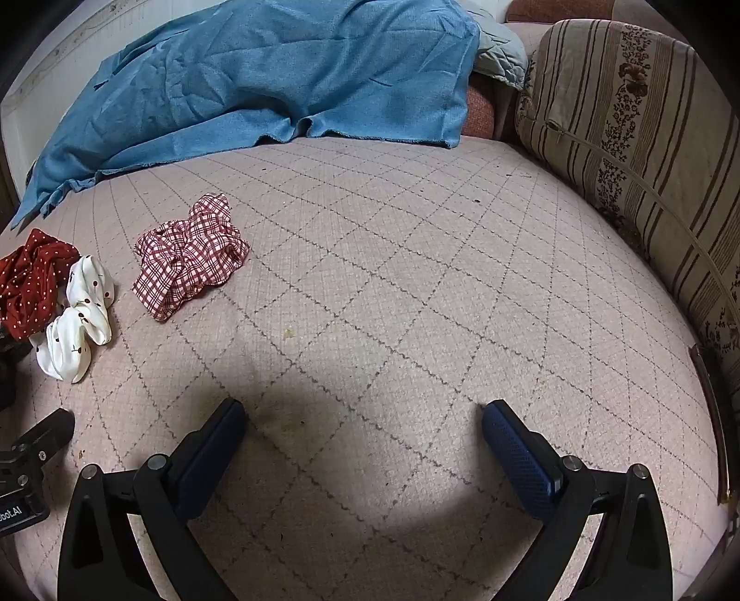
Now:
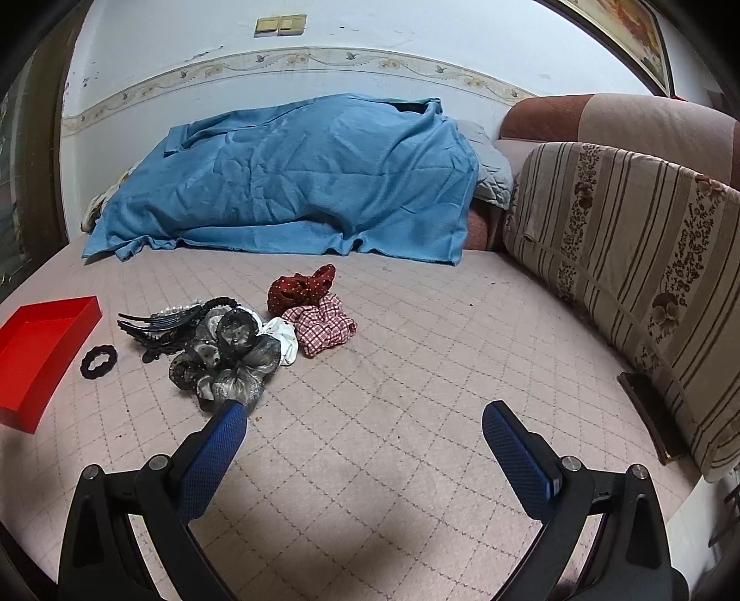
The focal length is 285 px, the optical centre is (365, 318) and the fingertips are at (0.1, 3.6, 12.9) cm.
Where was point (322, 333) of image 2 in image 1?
[162, 278]
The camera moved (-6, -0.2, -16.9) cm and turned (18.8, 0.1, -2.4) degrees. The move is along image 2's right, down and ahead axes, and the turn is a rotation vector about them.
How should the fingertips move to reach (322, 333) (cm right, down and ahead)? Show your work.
Same point in image 1: (162, 278)
Lens distortion: too large to triangulate
Depth ~ 28.9 cm
Right of the camera = (x - centre x) * depth / focal length = (322 - 365) * 28.9 / 285 = -4.4 cm
Down from the camera = (y - centre y) * depth / focal length = (333 - 318) * 28.9 / 285 = 1.5 cm
From the fingertips = (right, down, depth) - fingertips = (-4.4, 1.5, 28.9) - (0.1, 3.6, 12.9) = (-4.5, -2.1, 16.0) cm
Would closing now pinch that exact spot? no
